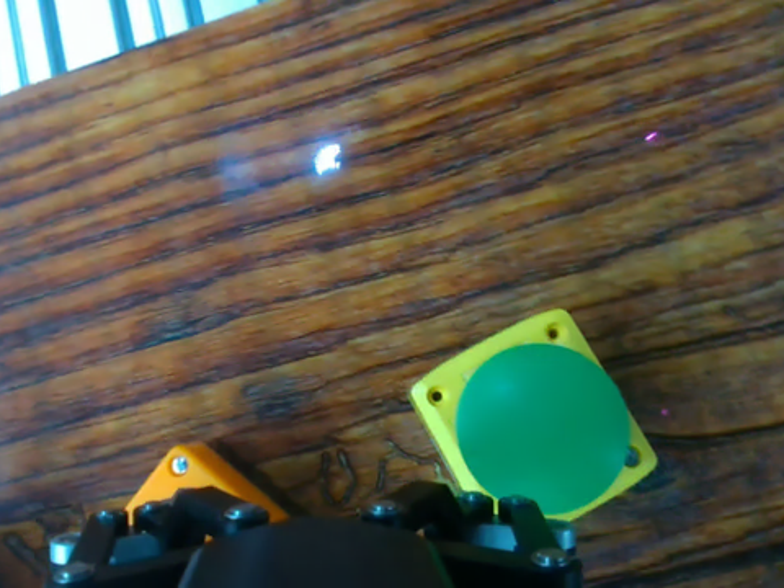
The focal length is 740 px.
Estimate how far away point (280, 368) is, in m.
0.362
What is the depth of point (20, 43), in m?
0.407
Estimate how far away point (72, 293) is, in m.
0.380
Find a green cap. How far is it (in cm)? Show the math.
Location: (541, 410)
Endpoints: (461, 397), (626, 456)
Size in pixels = sqrt((626 - 461)**2 + (456 - 397)**2) = 175 px
True size ~ 6.0 cm
Distance = focal length * true size / size in pixels = 740 * 6.0 / 175 = 25.4 cm
